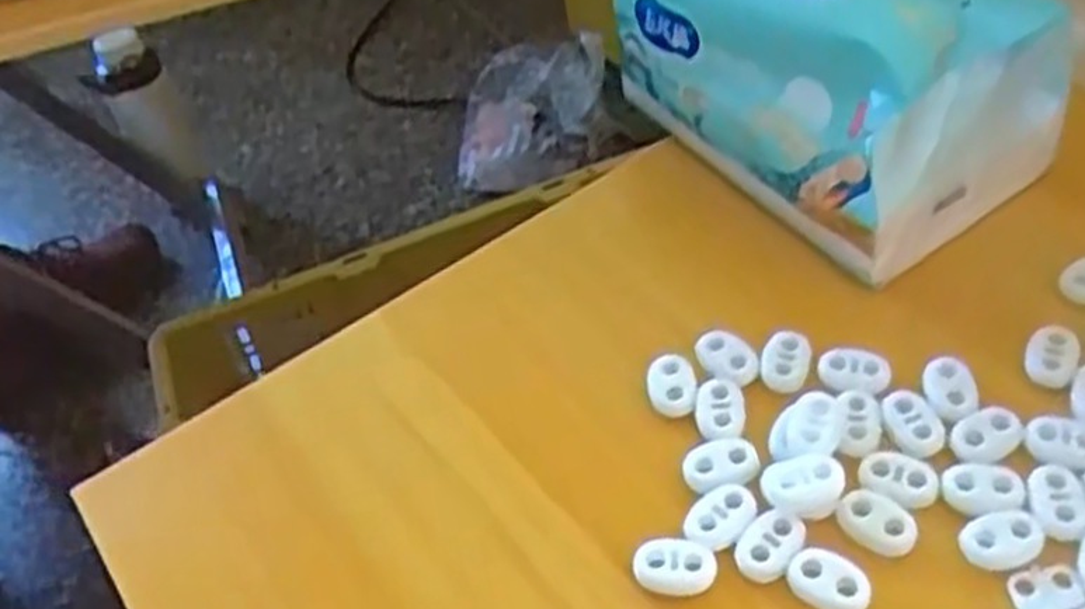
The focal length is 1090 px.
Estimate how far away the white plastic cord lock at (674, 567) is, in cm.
29.9
